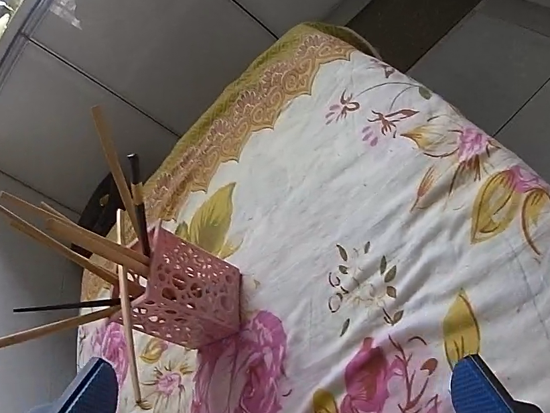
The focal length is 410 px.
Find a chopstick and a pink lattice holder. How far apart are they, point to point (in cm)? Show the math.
Chopstick: at (104, 313), depth ≈ 33.4 cm
Pink lattice holder: at (189, 304), depth ≈ 33.6 cm
Gap in the image plane ≈ 7.9 cm
Depth gap = 33.6 − 33.4 = 0.2 cm
Straight-line distance = √(gap in the image plane² + depth gap²) = √(7.9² + 0.2²) = 7.9 cm
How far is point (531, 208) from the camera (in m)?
0.214
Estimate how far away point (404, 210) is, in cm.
28.7
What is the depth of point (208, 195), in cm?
50.9
